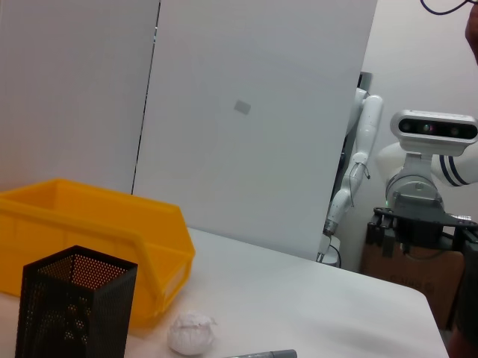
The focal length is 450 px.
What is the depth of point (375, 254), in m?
2.59
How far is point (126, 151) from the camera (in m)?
0.90
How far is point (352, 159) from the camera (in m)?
2.41
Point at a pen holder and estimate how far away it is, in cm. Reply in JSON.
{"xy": [75, 306], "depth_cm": 37.4}
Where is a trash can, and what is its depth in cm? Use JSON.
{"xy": [89, 231], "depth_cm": 50.2}
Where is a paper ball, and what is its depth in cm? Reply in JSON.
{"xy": [192, 332], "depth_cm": 48.4}
